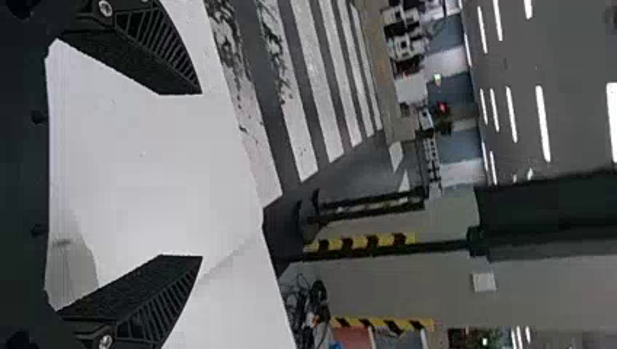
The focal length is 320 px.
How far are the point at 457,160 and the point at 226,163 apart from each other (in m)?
15.499

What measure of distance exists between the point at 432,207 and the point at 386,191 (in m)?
2.974

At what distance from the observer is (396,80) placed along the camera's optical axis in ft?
26.651

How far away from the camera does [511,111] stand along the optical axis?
23.996ft

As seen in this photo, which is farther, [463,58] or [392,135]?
[463,58]

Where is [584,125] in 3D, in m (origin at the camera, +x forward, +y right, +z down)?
(3.845, 3.323, -0.583)

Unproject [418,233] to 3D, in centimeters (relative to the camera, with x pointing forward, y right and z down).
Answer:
(221.2, 73.4, 42.3)

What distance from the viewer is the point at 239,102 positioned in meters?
1.918

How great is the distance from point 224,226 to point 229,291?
0.132m

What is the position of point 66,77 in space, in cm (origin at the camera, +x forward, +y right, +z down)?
(31.7, -25.0, -9.7)

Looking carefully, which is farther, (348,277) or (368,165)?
(368,165)

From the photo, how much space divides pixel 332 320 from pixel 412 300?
0.665m

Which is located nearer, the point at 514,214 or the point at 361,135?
the point at 514,214

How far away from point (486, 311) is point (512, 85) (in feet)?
21.353

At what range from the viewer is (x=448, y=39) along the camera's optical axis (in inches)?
532.33

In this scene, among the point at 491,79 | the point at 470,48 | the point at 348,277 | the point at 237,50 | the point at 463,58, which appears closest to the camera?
the point at 237,50

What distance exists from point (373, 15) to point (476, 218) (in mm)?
5799

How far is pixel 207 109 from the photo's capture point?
0.499 meters

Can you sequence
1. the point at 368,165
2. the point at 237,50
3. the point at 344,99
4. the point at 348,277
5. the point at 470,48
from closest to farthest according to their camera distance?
the point at 237,50
the point at 348,277
the point at 344,99
the point at 368,165
the point at 470,48

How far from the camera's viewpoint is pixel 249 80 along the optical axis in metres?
2.058

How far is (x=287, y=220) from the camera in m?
2.215

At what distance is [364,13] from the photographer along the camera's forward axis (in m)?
6.151

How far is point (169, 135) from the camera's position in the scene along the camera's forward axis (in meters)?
0.424
